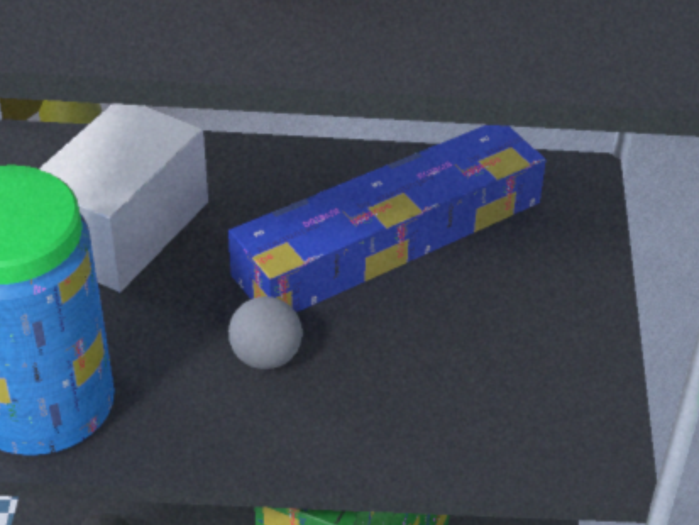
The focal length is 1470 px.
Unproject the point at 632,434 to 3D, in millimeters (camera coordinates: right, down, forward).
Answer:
(154, 94, 793)

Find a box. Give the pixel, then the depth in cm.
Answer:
(386,217), 85.8 cm

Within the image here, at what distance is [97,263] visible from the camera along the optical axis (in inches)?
33.71

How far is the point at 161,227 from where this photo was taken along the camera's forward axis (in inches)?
34.58

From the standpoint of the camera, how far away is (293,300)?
84.6cm

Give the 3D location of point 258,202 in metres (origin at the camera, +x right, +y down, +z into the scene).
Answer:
(-0.056, -0.037, 0.921)

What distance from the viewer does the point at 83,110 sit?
4.087ft

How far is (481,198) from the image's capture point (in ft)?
2.909

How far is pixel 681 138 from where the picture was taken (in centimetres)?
140.7

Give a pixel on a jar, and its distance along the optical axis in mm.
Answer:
[21,307], 697 mm

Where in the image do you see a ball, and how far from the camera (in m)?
[264, 332], 0.796 m

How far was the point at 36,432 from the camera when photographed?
761mm

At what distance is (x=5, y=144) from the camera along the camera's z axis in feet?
3.132
